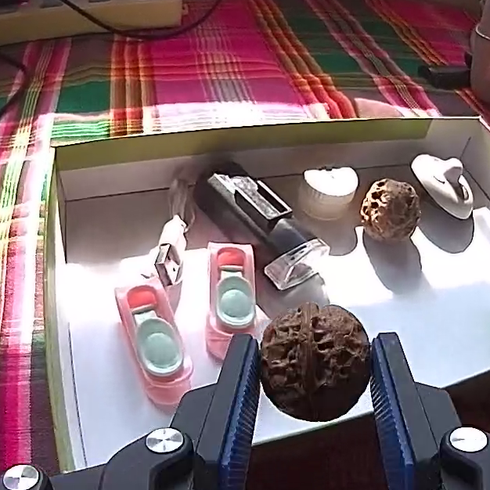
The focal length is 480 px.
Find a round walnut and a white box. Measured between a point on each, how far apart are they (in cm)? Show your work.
Round walnut: at (314, 352), depth: about 11.1 cm
White box: at (427, 289), depth: about 22.4 cm
Offset across the image: about 5.4 cm
Depth offset = 22.4 - 11.1 = 11.3 cm
Total distance = sqrt(offset across the image^2 + depth offset^2) = sqrt(5.4^2 + 11.3^2) = 12.5 cm
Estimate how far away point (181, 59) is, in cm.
32.9
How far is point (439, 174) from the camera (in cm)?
24.9
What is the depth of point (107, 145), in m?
0.204
